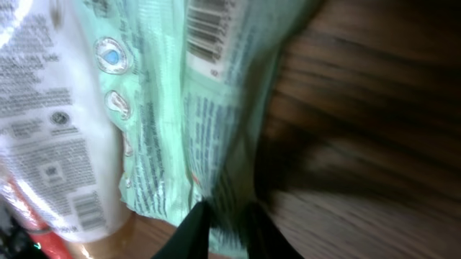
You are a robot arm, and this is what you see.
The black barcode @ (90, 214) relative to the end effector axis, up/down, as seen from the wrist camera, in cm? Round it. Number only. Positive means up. -3
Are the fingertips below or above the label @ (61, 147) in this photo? below
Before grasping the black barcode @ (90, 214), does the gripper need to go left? yes
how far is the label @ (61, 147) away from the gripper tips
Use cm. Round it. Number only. 9
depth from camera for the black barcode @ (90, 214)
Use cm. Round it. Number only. 14
